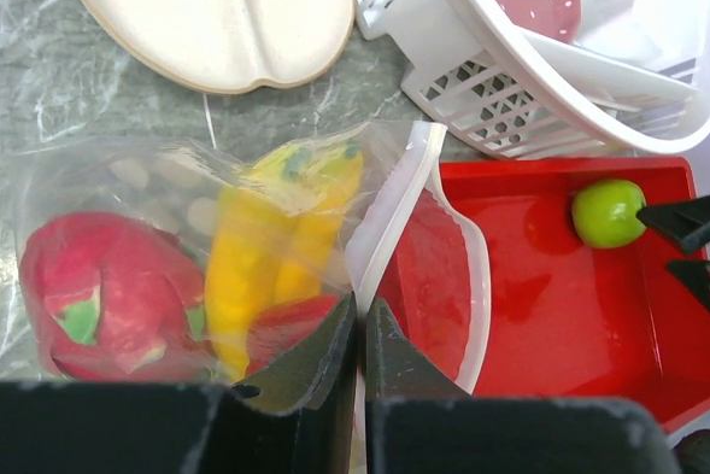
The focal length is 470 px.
<question>To tap the green apple on the edge nearest to the gripper, which edge should the gripper aim for, right or left as seen by the camera?</question>
<answer>left</answer>
<question>With the camera's rightward direction counted as positive, is the sideways correction the gripper needs to line up with the green apple positive or negative?</question>
<answer>positive</answer>
<question>Moving the cream divided plate seen at [222, 24] which way, left or right, would make it more off-centre in the picture?</question>
<answer>left</answer>
